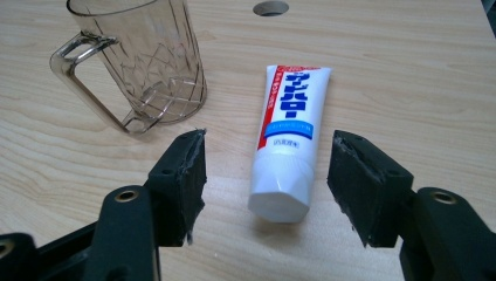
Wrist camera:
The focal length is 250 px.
- I'm about to grab the toothpaste tube. How wide is it?
A) 0.037 meters
B) 0.079 meters
- A) 0.037 meters
- Quick one: depth of the toothpaste tube?
A) 0.311 meters
B) 1.362 meters
C) 0.148 meters
D) 0.651 meters
- C) 0.148 meters
